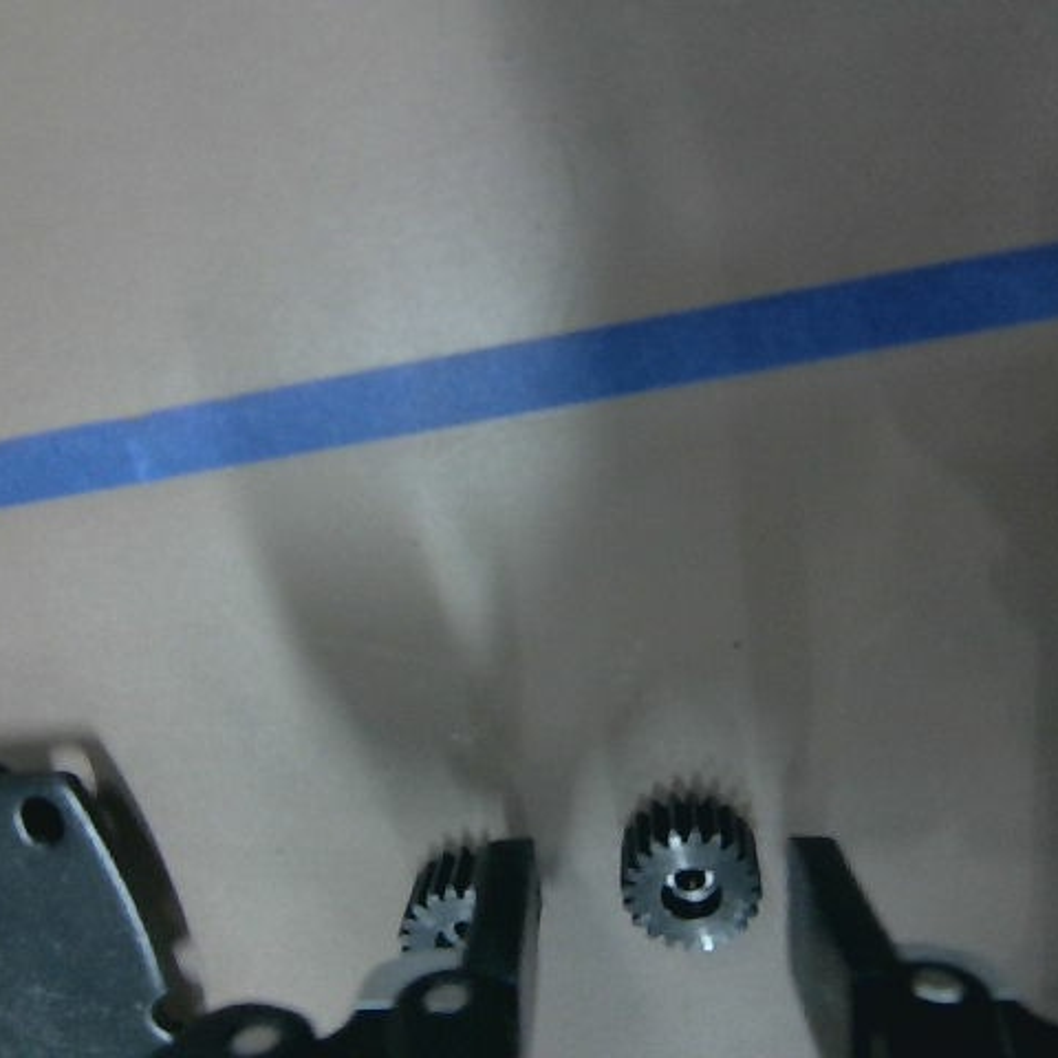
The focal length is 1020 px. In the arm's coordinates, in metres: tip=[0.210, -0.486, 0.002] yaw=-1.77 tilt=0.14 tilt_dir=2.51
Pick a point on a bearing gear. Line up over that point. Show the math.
Bearing gear: pixel (691, 876)
Where the gripper would land: (660, 899)
Error right in the image ~ 0.004 m
Error up in the image ~ 0.004 m
Image right, in the arm's axes = (cos(yaw), sin(yaw)) = (cos(-1.77), sin(-1.77)) = (-0.198, -0.980)
Image up, in the arm's axes = (-sin(yaw), cos(yaw)) = (0.980, -0.198)
Move = error right * image right + error up * image up = 0.004 * (-0.198, -0.980) + 0.004 * (0.980, -0.198) = (0.003, -0.005) m
New position = tip + move = (0.210, -0.486) + (0.003, -0.005) = (0.213, -0.491) m
Length of the move = sqrt(0.003**2 + (-0.005)**2) = 0.006 m
Lined up already (within 0.02 m)? 0.006 < 0.02, so yes
